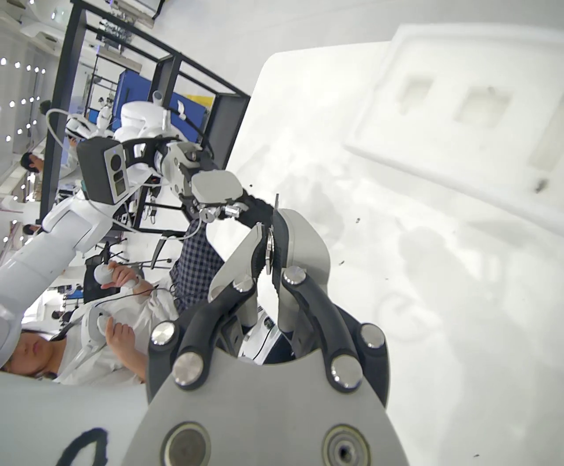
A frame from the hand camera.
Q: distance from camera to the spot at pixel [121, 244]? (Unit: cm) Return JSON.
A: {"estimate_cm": 401.6}
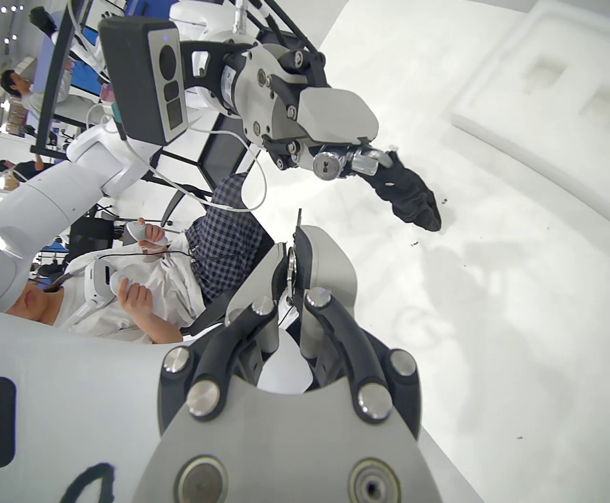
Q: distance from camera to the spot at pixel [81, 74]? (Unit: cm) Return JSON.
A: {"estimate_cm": 210.9}
